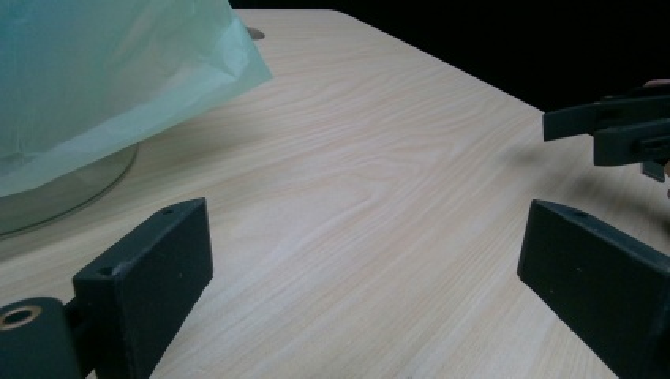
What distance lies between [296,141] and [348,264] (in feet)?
0.383

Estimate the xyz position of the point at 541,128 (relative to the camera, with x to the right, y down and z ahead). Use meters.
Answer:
(0.240, -0.071, 0.396)

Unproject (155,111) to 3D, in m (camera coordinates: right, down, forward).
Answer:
(-0.089, -0.039, 0.169)

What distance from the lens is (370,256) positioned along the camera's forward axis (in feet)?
0.631

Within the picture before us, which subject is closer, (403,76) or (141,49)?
(141,49)

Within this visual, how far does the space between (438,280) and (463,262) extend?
0.081 ft

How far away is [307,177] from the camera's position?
0.766ft

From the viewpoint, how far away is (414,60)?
484mm

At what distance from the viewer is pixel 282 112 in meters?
0.291

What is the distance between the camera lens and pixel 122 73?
0.156 metres

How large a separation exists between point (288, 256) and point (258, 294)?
0.089ft

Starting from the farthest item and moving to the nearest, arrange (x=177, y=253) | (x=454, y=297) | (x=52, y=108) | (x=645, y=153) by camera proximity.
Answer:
(x=645, y=153), (x=454, y=297), (x=52, y=108), (x=177, y=253)

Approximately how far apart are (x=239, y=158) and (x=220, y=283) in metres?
0.098

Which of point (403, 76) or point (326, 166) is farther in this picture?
point (403, 76)

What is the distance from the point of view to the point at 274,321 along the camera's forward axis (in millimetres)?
152

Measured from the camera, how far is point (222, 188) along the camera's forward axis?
207mm

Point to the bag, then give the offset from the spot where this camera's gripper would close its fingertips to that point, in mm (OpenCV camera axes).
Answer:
[95, 78], offset (-114, -56, 34)

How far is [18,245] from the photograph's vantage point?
152 millimetres
